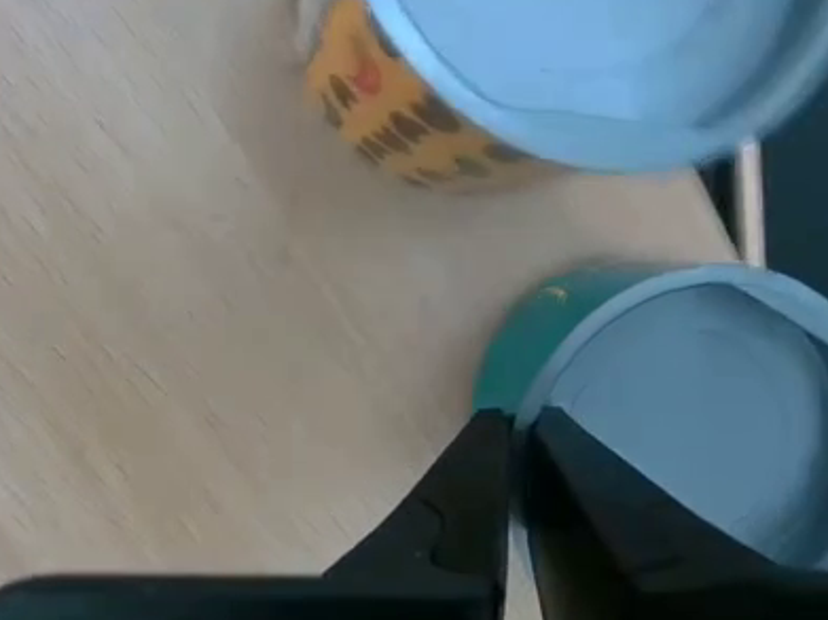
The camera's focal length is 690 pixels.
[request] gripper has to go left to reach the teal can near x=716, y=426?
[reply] No
